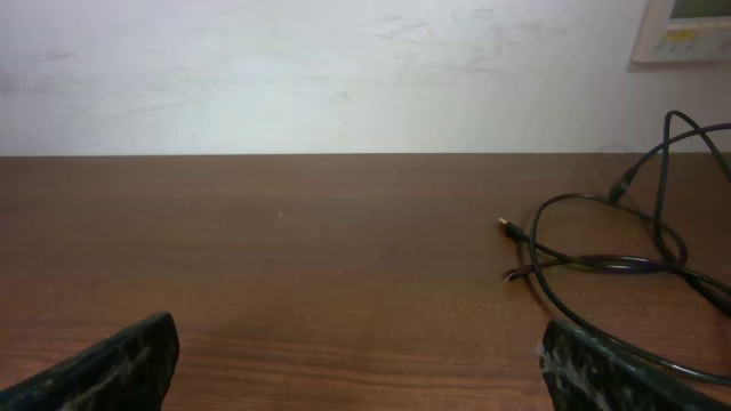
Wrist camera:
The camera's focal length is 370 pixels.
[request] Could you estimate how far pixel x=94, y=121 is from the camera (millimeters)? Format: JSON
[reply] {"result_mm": 638}
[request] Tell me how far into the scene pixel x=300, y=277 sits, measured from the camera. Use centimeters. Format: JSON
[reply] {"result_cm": 36.7}
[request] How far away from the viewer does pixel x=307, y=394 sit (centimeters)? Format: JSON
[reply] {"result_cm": 26.1}
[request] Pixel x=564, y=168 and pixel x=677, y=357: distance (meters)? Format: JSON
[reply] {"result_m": 0.333}
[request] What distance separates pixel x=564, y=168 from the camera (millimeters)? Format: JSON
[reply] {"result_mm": 553}
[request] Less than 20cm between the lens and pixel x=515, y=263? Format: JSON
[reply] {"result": false}
